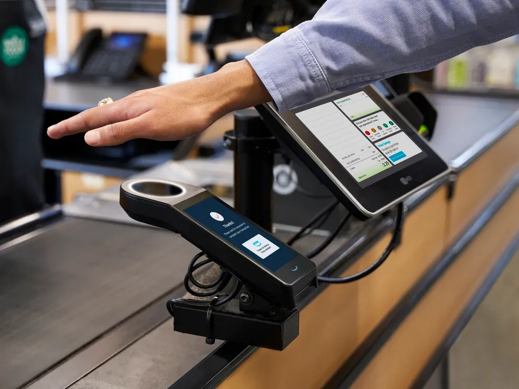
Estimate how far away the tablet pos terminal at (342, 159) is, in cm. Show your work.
Edge pixels: (267, 102), (379, 215)
True span ~ 22.5 cm
Apparent span = sqrt((379 - 267)**2 + (215 - 102)**2) = 159 px
Focal length ~ 740 px
Depth = focal length * true span / apparent span = 740 * 22.5 / 159 = 104.7 cm
